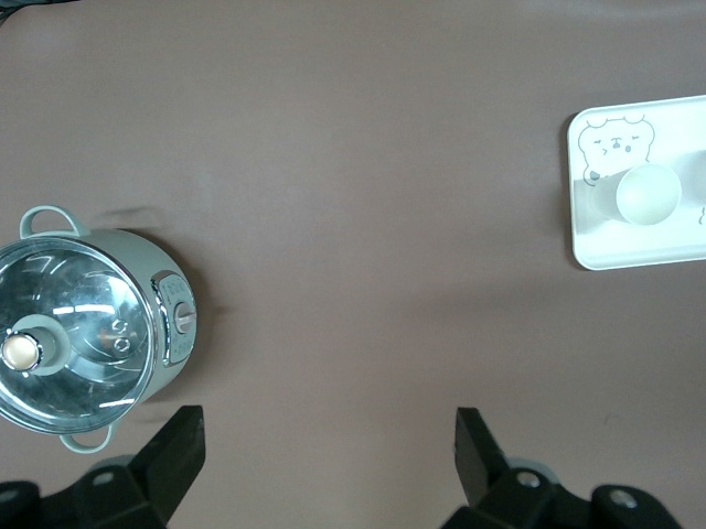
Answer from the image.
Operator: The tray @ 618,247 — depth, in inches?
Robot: 23.5
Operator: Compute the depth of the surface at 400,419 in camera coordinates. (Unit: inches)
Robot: 25.3
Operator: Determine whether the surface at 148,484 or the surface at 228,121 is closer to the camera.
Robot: surface at 148,484
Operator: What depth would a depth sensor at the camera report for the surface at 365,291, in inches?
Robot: 24.5
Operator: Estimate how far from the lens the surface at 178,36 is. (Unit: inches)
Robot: 23.1
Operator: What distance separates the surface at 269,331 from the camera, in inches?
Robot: 25.0
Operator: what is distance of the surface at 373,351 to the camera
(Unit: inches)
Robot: 24.9
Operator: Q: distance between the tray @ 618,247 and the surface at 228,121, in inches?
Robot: 22.7
